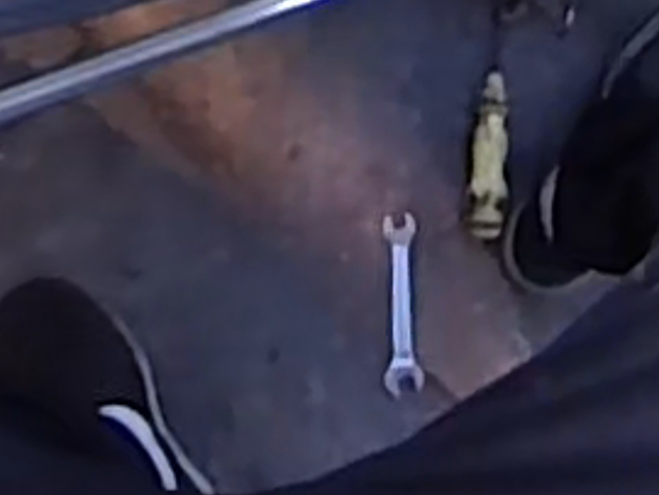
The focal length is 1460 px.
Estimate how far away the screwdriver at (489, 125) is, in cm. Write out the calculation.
Edges: (496, 12), (494, 241)
Physical size parallel to the image plane ≈ 17.8 cm
Size in the image = √((496 − 494)² + (241 − 12)²) = 229 px
Distance from the camera = focal length × physical size ÷ size in the image = 1460 × 17.8 ÷ 229 = 113.5 cm
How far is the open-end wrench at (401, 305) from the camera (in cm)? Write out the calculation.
Edges: (402, 211), (404, 393)
Physical size parallel to the image plane ≈ 14.0 cm
Size in the image = √((404 − 402)² + (393 − 211)²) = 182 px
Distance from the camera = focal length × physical size ÷ size in the image = 1460 × 14.0 ÷ 182 = 112.3 cm
